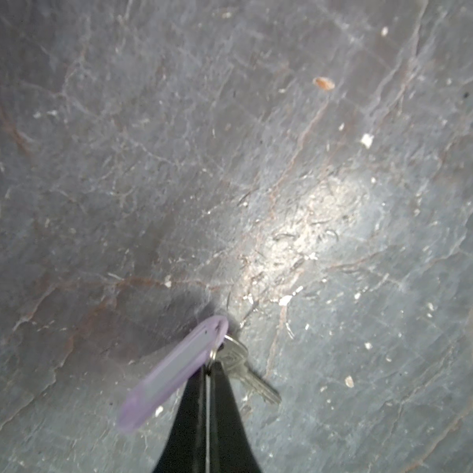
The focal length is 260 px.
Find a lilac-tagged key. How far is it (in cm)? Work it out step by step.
Location: (184, 360)
Opposite edges: (117, 426), (226, 319)
Size in pixels = √((226 − 117)² + (426 − 319)²) = 153 px
Physical size ≈ 6.5 cm
Distance from the camera = focal length × physical size ÷ size in pixels = 260 × 6.5 ÷ 153 = 11.0 cm
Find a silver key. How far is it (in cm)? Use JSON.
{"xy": [231, 355], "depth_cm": 11.3}
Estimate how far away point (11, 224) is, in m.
0.090
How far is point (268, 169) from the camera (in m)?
0.095
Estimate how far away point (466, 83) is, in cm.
9.5
